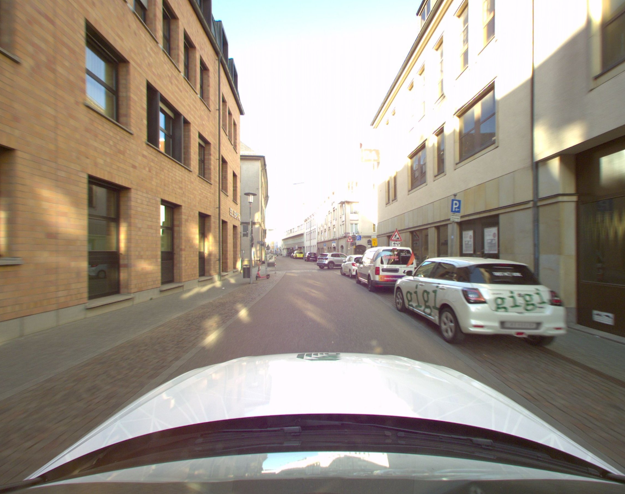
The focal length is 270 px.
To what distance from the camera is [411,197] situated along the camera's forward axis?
50.5 ft

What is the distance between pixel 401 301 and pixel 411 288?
28.0 inches

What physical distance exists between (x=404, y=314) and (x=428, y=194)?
28.3 feet

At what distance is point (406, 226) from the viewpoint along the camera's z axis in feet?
53.0

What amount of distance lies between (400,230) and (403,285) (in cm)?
1084

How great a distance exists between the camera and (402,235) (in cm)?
1675

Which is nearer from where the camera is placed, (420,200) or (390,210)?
(420,200)

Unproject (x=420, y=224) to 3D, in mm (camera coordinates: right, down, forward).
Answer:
(5745, -1200, 14145)

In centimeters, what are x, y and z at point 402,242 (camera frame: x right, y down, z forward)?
(568, -27, 1672)

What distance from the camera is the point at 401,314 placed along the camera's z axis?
657 centimetres

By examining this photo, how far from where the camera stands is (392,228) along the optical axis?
18.6 metres

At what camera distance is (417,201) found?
47.6ft

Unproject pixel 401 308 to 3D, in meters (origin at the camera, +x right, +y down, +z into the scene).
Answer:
(2.29, 1.57, 6.82)

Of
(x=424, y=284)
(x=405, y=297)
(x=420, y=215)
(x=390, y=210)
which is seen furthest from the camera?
(x=390, y=210)

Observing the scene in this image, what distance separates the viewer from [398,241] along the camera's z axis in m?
16.4

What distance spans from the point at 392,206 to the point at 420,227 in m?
4.84

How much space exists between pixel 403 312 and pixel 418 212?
903cm

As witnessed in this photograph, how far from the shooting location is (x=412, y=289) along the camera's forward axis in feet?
20.6

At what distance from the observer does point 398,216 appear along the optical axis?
1747 cm

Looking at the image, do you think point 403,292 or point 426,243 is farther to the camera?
point 426,243

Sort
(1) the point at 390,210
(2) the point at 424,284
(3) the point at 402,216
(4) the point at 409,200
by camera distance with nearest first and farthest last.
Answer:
(2) the point at 424,284, (4) the point at 409,200, (3) the point at 402,216, (1) the point at 390,210

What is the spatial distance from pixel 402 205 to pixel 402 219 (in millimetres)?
851
